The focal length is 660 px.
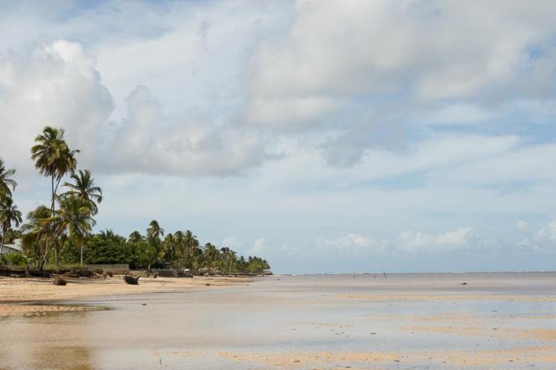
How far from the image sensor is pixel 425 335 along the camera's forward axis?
2001 centimetres

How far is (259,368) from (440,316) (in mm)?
17875

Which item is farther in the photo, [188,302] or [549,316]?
[188,302]

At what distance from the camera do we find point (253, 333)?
2012 centimetres

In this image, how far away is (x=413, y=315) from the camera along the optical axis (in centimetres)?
2936

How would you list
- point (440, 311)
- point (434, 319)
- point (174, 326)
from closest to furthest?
point (174, 326), point (434, 319), point (440, 311)

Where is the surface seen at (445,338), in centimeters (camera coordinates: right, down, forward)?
(464, 432, 1917)

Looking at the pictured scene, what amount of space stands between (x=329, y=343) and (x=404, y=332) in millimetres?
4255

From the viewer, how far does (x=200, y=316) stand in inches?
1082

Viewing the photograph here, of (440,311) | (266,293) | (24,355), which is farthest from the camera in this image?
(266,293)

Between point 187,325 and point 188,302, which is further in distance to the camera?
point 188,302

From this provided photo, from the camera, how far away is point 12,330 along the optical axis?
751 inches

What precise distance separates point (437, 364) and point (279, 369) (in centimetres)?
334

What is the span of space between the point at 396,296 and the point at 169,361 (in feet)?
133

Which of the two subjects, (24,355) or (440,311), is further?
(440,311)

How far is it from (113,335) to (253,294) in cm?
4056

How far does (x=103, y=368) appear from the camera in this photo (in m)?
12.2

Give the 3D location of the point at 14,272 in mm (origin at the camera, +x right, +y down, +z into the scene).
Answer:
(-29103, 9746, 70510)

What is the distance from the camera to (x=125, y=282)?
74544mm

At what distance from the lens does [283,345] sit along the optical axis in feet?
55.6

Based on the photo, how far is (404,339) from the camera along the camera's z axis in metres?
18.8

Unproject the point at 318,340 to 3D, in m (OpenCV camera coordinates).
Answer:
(1.08, 4.24, 18.16)

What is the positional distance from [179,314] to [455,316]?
1177 cm
